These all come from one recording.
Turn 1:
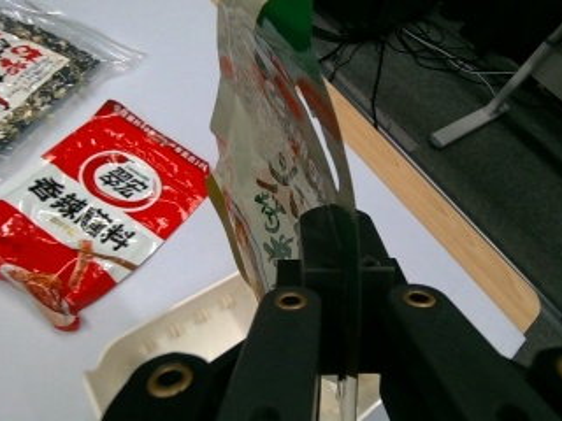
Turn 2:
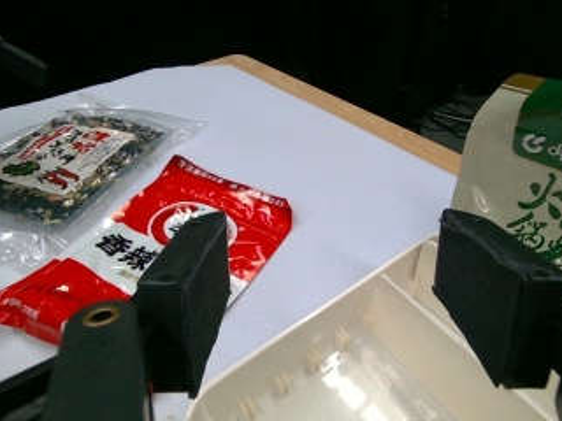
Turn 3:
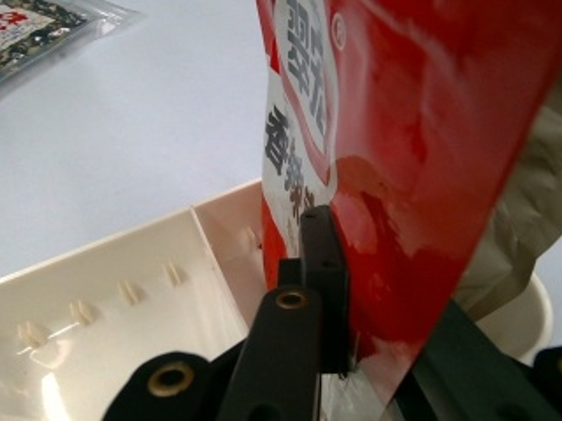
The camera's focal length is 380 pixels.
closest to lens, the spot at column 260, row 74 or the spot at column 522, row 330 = The spot at column 522, row 330
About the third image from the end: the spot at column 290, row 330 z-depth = 62mm
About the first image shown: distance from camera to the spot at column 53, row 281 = 325mm
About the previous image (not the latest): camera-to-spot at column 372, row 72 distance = 1600mm
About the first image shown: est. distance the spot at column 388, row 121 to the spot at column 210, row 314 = 1361mm
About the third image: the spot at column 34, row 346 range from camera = 205mm
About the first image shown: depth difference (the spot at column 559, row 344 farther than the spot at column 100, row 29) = 639mm
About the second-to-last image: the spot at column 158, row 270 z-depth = 72mm
